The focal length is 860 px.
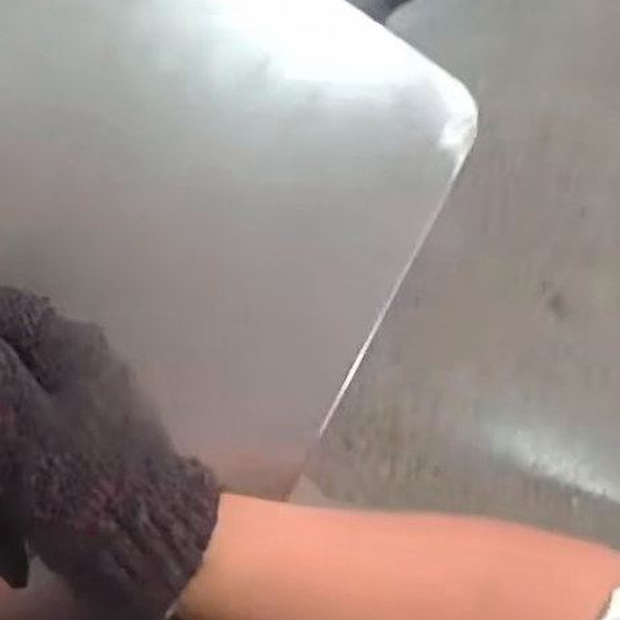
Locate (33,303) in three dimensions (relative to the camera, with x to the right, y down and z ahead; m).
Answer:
(-0.093, -0.002, 0.276)

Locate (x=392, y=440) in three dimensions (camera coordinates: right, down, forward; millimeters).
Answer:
(127, 215, 1498)

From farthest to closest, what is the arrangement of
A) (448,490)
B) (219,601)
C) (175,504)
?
(448,490)
(219,601)
(175,504)

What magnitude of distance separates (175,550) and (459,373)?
1.28 meters

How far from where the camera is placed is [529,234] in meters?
1.60

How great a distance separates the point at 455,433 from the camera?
1.52 meters

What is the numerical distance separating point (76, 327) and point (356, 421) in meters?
1.22

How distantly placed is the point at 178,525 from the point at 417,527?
0.10 metres

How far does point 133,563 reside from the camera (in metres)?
0.27

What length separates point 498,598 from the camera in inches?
12.66

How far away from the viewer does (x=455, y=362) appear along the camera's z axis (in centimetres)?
151.6

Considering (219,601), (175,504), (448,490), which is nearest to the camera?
(175,504)

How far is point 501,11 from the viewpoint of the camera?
146.0 centimetres

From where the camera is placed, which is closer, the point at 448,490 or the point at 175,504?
the point at 175,504

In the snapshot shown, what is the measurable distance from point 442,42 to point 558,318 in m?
0.53

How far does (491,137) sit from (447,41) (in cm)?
18.8

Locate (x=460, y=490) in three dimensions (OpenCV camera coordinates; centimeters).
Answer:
(23.6, 29.7, 151.7)

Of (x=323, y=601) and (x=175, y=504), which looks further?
(x=323, y=601)

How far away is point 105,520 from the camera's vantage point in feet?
0.85

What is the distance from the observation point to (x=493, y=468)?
5.046 ft

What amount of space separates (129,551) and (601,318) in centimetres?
147.5

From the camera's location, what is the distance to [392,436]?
1.50 m
